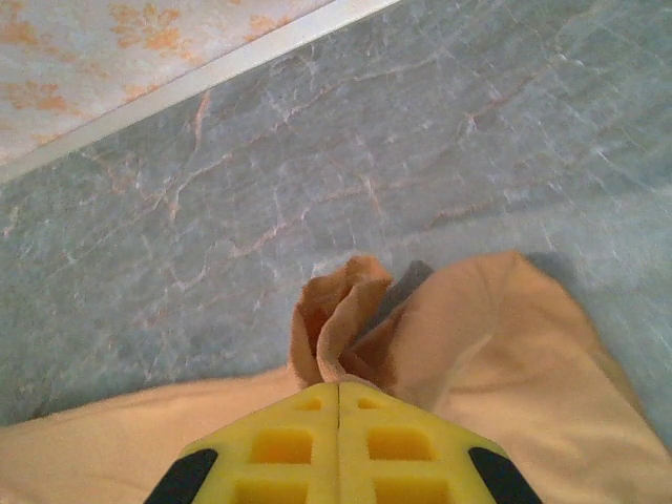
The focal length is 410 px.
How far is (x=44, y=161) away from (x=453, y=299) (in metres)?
0.420

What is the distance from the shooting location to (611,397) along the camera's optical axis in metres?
0.183

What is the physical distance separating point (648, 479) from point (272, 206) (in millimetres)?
244

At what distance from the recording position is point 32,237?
40.8 cm

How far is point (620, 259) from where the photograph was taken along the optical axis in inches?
7.62

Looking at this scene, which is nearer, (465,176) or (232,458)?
(232,458)

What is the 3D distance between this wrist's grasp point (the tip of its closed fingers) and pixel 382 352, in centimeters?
13.7

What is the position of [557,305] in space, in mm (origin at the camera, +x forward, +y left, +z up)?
(197, -104, -27)

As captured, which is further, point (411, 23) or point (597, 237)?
point (411, 23)

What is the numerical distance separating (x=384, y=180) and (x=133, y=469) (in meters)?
0.289

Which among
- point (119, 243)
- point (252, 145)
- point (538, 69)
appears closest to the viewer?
point (538, 69)

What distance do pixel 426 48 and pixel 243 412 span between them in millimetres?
260

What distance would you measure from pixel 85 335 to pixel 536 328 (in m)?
0.363

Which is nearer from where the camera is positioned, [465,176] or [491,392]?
[491,392]

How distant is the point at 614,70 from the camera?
19.9cm

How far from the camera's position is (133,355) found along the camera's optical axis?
0.334 meters

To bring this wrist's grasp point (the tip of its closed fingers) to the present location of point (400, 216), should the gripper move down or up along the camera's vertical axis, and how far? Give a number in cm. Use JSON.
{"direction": "up", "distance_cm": 5.4}

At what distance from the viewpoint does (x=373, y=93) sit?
10.01 inches

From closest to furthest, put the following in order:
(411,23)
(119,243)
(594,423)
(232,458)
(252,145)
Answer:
(232,458) < (594,423) < (411,23) < (252,145) < (119,243)

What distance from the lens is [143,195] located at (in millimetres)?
340

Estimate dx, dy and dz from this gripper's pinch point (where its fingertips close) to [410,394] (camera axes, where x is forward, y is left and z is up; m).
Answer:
(0.123, -0.036, -0.042)

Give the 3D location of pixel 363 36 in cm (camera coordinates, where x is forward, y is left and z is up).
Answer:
(25.9, -1.5, 13.5)

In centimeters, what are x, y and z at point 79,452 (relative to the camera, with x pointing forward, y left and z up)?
(33.8, 21.7, -16.9)

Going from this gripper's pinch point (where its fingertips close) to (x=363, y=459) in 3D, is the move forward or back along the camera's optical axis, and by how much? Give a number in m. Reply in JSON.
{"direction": "back", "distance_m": 0.032}

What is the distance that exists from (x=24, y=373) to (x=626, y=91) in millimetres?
532

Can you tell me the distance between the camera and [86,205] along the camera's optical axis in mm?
372

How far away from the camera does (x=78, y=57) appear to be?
1.023 feet
